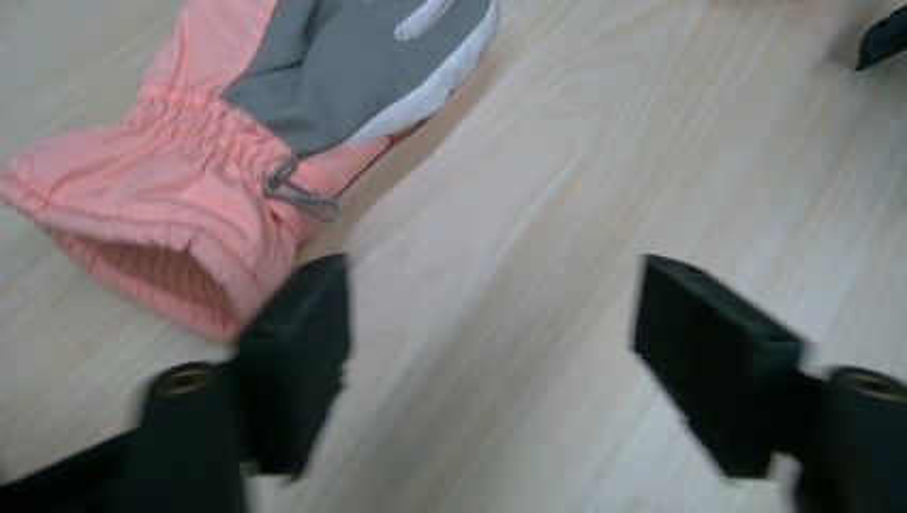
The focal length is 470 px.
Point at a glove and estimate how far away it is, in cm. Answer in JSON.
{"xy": [180, 197], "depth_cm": 13.8}
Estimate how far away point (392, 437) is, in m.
0.163
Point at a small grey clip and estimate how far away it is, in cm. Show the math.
Position in the image: (319, 206)
Endpoints: (275, 169), (317, 217)
Apparent size = √((317 - 275)² + (217 - 169)²) = 64 px
True size ≈ 2.2 cm
Distance from the camera = focal length · true size / apparent size = 470 · 2.2 / 64 = 16.2 cm
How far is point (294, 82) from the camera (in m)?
0.173
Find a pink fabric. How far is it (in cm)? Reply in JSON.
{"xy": [140, 189], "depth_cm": 13.7}
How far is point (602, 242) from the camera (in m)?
0.194
